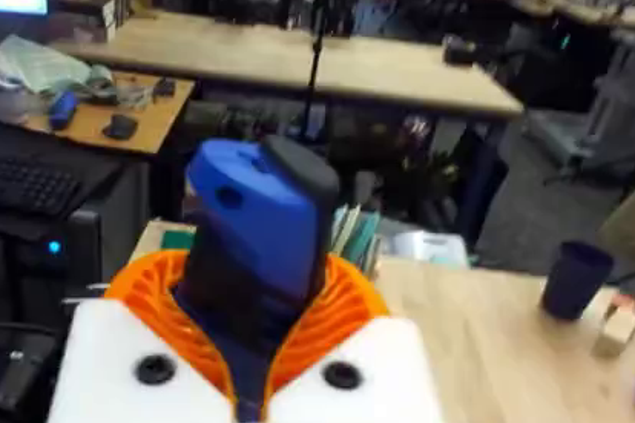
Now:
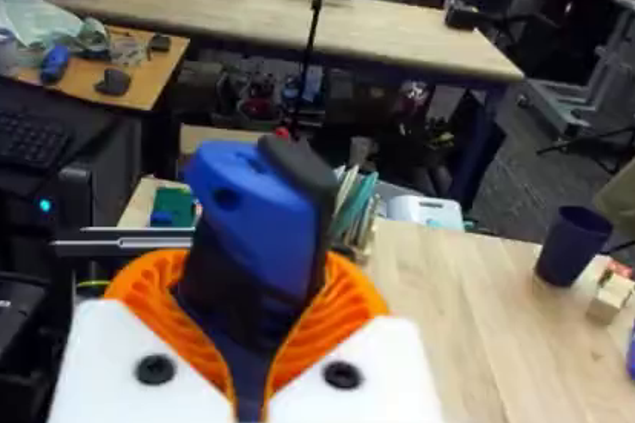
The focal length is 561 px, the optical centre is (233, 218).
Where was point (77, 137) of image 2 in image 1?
[85, 182]
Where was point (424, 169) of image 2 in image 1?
[429, 201]
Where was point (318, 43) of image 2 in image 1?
[319, 83]
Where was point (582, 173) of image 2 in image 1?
[588, 203]
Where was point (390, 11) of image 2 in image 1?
[389, 49]
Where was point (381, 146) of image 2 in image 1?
[385, 180]
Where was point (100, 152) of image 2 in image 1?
[108, 196]
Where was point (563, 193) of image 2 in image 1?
[571, 223]
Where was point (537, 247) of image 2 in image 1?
[542, 282]
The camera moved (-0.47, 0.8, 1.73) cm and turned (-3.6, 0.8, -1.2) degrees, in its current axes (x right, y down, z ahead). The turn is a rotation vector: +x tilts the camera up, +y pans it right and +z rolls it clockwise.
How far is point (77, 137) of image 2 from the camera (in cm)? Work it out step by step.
In image 1: (85, 182)
Lens distortion: small
Corrected for the turn = (85, 182) rotated by (3.6, -0.8, 1.2) degrees = (77, 143)
Disparity in y = 143 - 137 = 6 px, too small to triangulate
Estimated depth ~ 97.8 cm
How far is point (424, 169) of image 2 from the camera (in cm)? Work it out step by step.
In image 1: (429, 201)
Lens distortion: small
Corrected for the turn = (429, 201) rotated by (3.6, -0.8, 1.2) degrees = (422, 170)
Disparity in x = 422 - 424 = -2 px, too small to triangulate
Estimated depth ~ 267.2 cm
